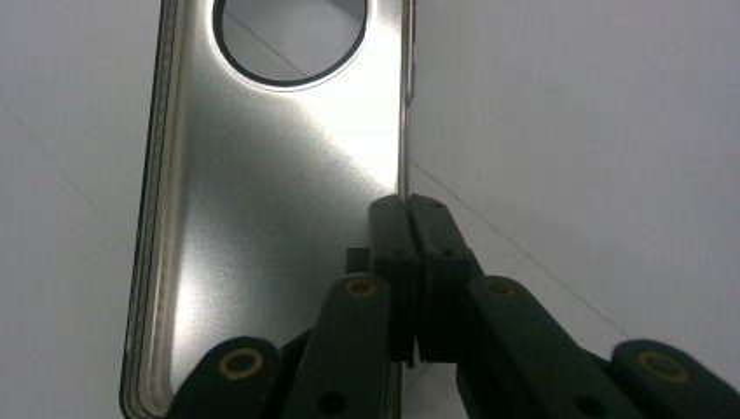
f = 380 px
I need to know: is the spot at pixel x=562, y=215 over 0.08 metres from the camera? Yes
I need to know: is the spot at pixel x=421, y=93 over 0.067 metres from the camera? Yes
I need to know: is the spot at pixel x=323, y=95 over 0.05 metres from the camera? Yes
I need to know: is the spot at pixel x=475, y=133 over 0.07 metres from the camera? Yes
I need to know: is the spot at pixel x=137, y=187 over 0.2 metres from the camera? No
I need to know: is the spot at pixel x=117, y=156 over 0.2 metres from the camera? No
